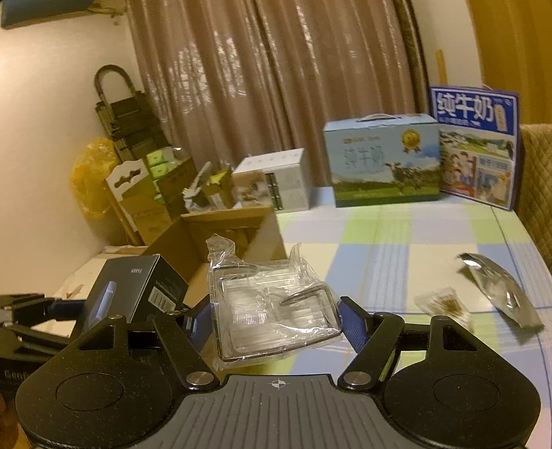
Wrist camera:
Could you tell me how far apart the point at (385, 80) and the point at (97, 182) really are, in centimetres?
170.2 cm.

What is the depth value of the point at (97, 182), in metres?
1.281 m.

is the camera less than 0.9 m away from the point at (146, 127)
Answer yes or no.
No.

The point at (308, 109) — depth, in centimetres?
149.3 cm.

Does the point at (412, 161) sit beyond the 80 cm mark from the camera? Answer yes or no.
No.

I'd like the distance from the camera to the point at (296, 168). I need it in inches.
25.2 in.

